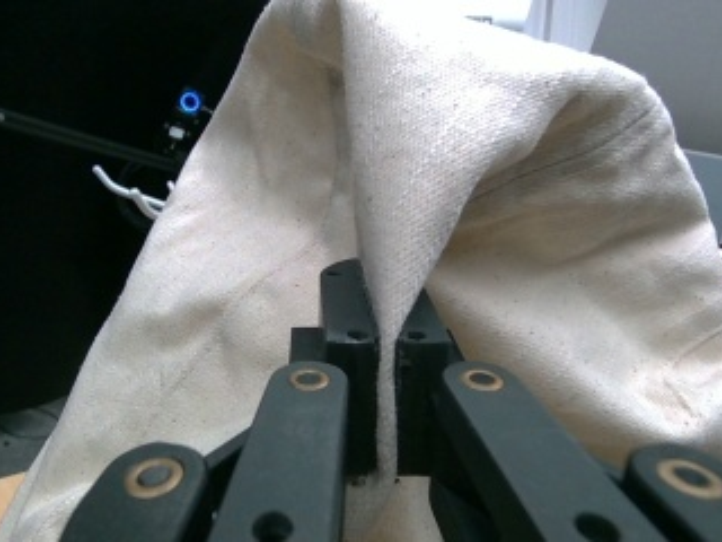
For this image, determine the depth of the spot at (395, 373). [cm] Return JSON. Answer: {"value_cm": 8.4}
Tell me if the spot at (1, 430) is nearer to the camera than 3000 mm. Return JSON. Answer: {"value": true}
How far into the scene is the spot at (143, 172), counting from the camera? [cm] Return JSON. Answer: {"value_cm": 142.0}
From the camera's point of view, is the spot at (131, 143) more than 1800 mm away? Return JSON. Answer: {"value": false}
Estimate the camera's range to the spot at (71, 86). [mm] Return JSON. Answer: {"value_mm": 1189}
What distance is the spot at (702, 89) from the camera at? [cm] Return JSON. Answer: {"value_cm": 273.4}
